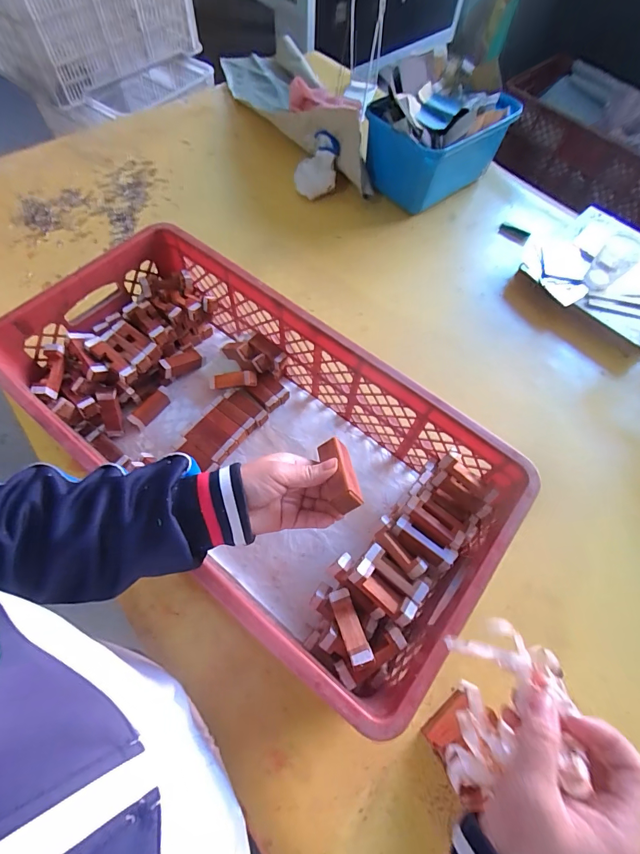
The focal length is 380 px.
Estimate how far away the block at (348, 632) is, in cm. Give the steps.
Edges: (335, 590), (364, 665)
Physical size ≈ 8.7 cm
Size in pixels = √((364 - 335)² + (665 - 590)²) = 80 px
Depth = focal length · physical size / size in pixels = 380 · 8.7 / 80 = 41.3 cm
